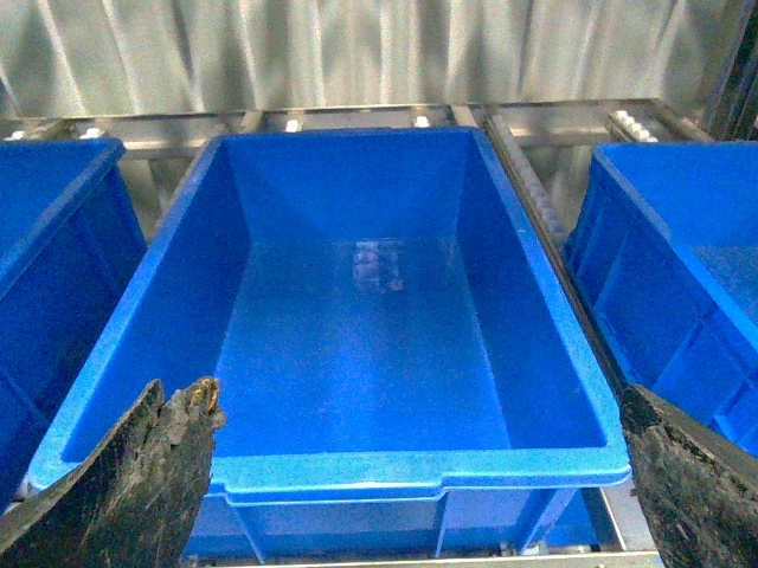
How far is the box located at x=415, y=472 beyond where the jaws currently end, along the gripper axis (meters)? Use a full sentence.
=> In the gripper's forward direction, the gap from the tips to the box located at x=415, y=472 measures 0.099 meters.
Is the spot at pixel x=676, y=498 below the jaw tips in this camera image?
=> Yes.
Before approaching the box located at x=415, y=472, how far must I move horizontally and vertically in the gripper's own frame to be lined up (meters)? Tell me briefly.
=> It's 0.011 meters to the right and 0.149 meters down.
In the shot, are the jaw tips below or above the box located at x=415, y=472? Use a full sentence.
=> The jaw tips appear above the box located at x=415, y=472 in the shot.
